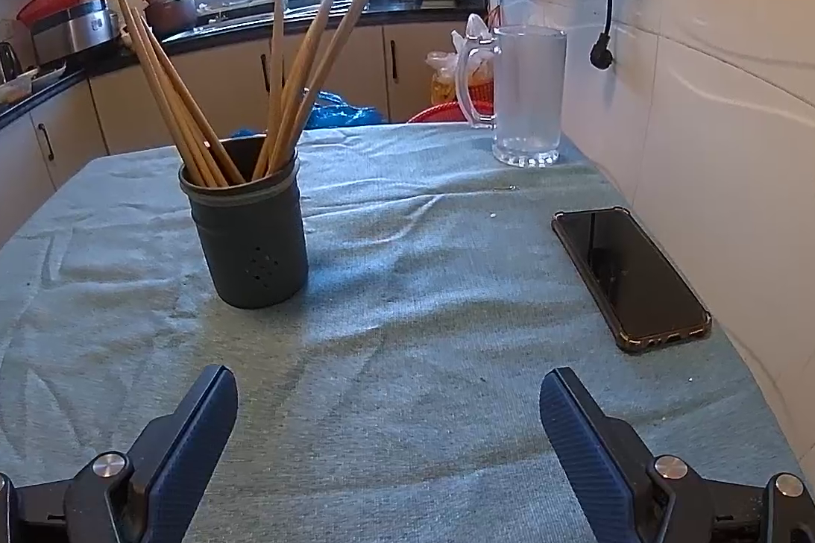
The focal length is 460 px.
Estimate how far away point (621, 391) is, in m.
0.238
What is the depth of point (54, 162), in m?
1.189
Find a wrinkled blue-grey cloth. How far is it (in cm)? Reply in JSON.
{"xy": [389, 535], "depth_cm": 18.3}
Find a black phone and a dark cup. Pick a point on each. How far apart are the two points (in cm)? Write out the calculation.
Black phone: at (646, 303), depth: about 28.8 cm
Dark cup: at (248, 228), depth: about 28.3 cm
Offset in the image plane: about 27.8 cm
Depth offset = 28.8 - 28.3 = 0.5 cm
Straight-line distance = sqrt(offset in the image plane^2 + depth offset^2) = sqrt(27.8^2 + 0.5^2) = 27.8 cm
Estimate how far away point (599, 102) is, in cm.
69.1
